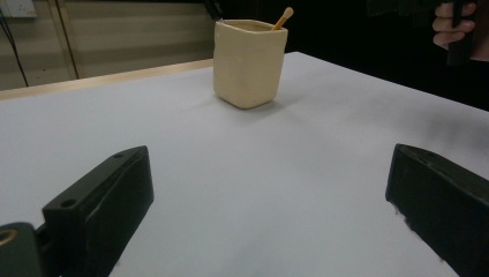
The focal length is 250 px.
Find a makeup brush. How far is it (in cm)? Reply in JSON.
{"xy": [290, 12], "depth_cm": 34.4}
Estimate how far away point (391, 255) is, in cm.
19.1
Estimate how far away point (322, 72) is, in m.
0.572
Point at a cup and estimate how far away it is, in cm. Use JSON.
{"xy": [248, 44], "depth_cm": 31.5}
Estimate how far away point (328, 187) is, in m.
0.250
